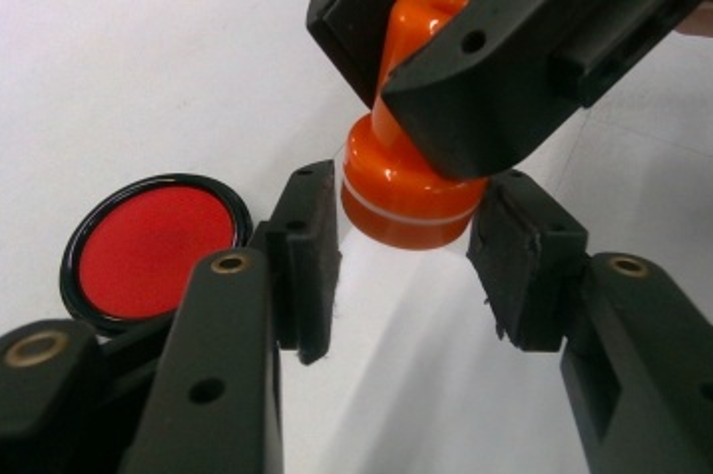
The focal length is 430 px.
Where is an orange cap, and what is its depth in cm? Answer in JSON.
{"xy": [409, 206], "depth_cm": 7.1}
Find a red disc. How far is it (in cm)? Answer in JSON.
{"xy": [166, 228], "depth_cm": 16.2}
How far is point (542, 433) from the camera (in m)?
0.131
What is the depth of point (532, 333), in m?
0.078
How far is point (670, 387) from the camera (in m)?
0.046
